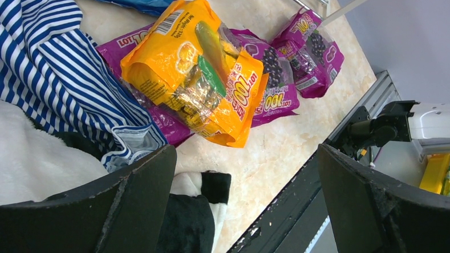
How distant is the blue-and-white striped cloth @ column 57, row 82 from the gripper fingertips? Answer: 255 mm
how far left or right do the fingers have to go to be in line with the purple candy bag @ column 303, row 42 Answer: Right: 109 mm
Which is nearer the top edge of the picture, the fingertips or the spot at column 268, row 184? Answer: The fingertips
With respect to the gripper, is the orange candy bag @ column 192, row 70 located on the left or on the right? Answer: Left
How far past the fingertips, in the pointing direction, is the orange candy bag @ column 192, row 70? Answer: 135 mm
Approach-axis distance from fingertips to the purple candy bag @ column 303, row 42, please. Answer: 335 mm
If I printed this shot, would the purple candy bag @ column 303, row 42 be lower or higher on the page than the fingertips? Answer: Higher
